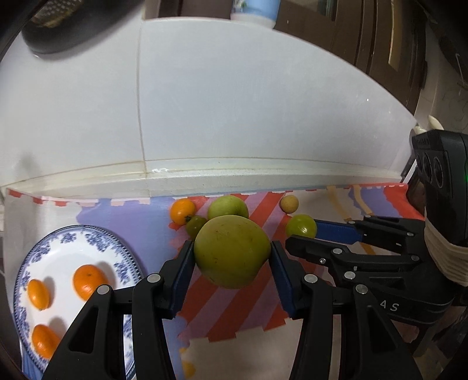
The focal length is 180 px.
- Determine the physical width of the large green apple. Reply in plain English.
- For the large green apple, the width is 4.4 cm.
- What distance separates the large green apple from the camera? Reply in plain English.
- The distance from the camera to the large green apple comes out to 9.7 cm.
